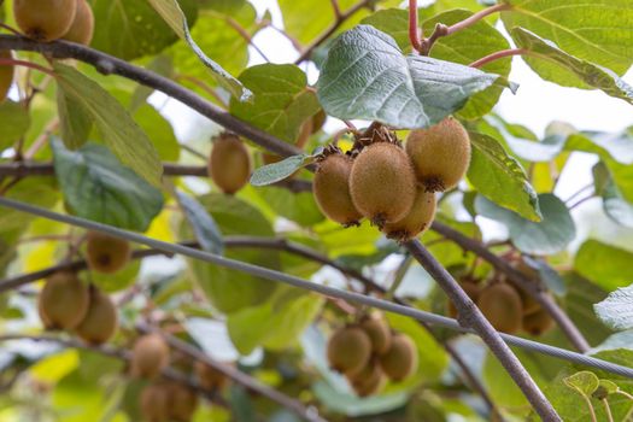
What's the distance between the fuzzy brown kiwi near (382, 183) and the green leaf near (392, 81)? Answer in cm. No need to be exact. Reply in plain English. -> The segment joining the fuzzy brown kiwi near (382, 183) and the green leaf near (392, 81) has a length of 8cm.
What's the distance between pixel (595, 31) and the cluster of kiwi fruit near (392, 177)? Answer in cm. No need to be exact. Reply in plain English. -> The segment joining pixel (595, 31) and the cluster of kiwi fruit near (392, 177) has a length of 28cm.
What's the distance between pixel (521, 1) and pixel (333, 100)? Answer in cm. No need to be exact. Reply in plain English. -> The segment joining pixel (521, 1) and pixel (333, 100) has a length of 28cm.
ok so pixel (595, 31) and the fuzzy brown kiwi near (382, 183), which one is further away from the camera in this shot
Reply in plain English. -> Looking at pixel (595, 31) and the fuzzy brown kiwi near (382, 183), the one further back is pixel (595, 31).
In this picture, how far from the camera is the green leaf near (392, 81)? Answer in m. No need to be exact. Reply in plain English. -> The camera sees the green leaf near (392, 81) at a depth of 0.96m.
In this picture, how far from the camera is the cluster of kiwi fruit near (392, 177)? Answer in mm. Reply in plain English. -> The cluster of kiwi fruit near (392, 177) sits 988mm from the camera.
